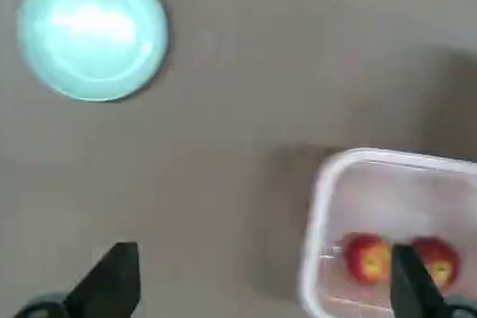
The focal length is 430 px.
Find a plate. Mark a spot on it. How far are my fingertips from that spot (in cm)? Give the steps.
Where the fingertips would meet: pixel (267, 250), depth ≈ 15.6 cm
Plate: pixel (94, 28), depth ≈ 62.5 cm
Forward = object depth - fingertip depth = 62.5 - 15.6 = 46.9 cm
Right of the fingertips ≈ -27.7 cm
Down from the fingertips ≈ -16.9 cm
Distance = √(forward² + right² + down²) = √(46.9² + (-27.7)² + (-16.9)²) = 57.0 cm
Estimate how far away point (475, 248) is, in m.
0.720
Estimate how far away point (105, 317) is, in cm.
11.5
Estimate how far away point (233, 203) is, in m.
0.675
